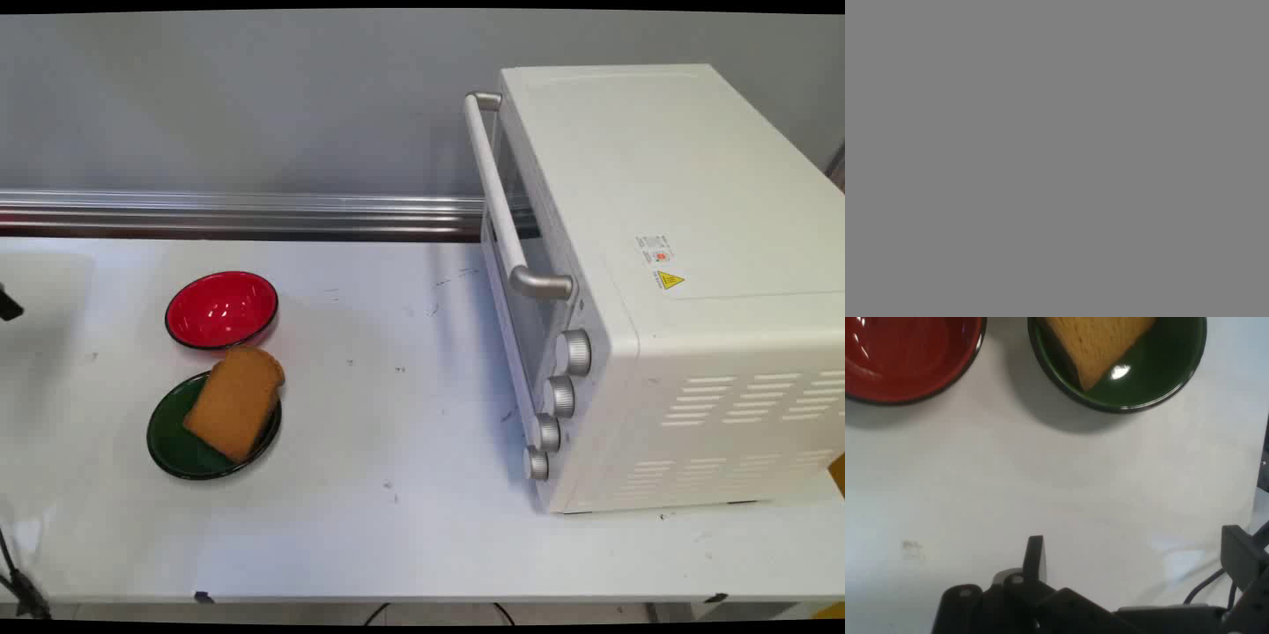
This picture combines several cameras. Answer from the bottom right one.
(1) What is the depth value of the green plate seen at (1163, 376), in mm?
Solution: I'd estimate 379 millimetres.
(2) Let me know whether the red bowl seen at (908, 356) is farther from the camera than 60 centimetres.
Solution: no
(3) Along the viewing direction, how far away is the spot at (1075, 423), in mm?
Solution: About 404 millimetres.
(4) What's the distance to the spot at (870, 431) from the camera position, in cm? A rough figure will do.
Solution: Approximately 37 centimetres.
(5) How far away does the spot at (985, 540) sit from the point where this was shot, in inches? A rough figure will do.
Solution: It's roughly 15 inches from the lens.
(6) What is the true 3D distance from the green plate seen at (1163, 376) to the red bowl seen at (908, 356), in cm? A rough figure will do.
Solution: I'd say 23 centimetres.
